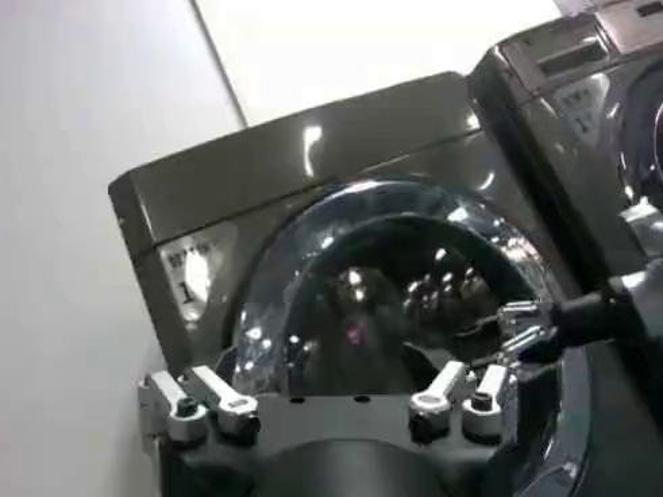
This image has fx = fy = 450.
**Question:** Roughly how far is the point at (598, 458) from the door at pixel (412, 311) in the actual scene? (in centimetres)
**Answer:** Looks like 36.0 cm.

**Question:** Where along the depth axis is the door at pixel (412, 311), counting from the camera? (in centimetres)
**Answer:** Approximately 72.3 cm.

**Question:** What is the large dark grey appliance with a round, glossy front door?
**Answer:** A front-loading washing machine or dryer

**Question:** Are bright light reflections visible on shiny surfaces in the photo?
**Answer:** Yes, bright light reflections are visible on shiny surfaces.

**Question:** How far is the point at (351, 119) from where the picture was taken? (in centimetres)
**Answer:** That's 77.7 cm.

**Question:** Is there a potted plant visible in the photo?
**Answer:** No, there is no potted plant visible in the photo.

